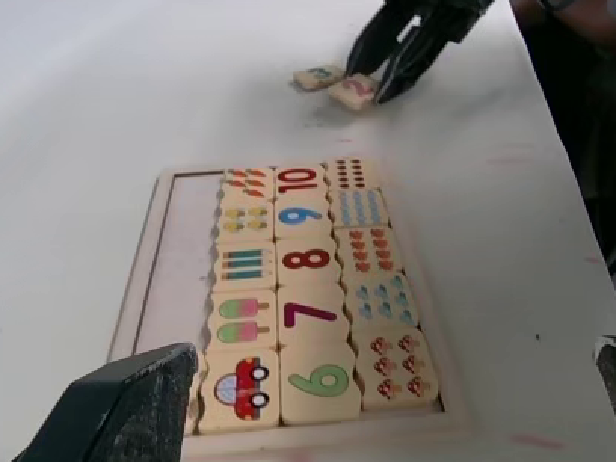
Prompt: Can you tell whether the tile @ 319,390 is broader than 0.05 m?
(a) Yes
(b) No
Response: b

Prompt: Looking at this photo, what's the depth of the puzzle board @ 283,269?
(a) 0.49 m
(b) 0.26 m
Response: b

